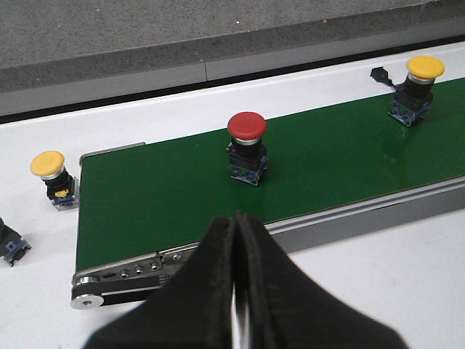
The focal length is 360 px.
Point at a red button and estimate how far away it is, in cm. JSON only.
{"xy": [248, 125], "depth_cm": 34.2}
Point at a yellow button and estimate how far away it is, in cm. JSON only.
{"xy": [425, 67], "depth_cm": 38.0}
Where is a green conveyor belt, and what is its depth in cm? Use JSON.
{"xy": [152, 198], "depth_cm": 38.4}
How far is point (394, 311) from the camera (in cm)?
36.0
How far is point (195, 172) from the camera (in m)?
0.405
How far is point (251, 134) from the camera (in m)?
0.337
